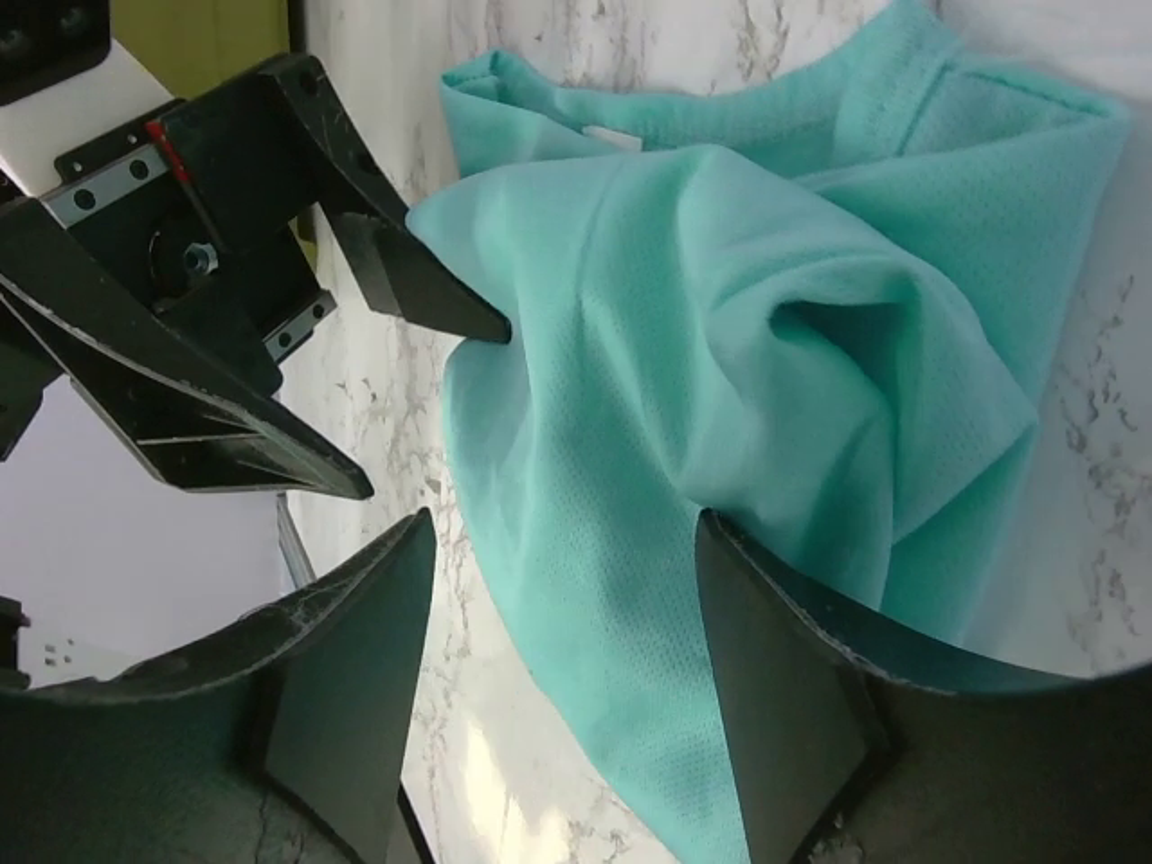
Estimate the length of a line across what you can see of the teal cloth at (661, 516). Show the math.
True span ≈ 16.8 cm
Edge pixels: (589, 757), (794, 72)
Span in the image = sqrt((794 - 589)^2 + (757 - 72)^2) = 715 px
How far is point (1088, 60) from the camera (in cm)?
10.9
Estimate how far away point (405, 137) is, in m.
0.362
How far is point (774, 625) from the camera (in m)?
0.094
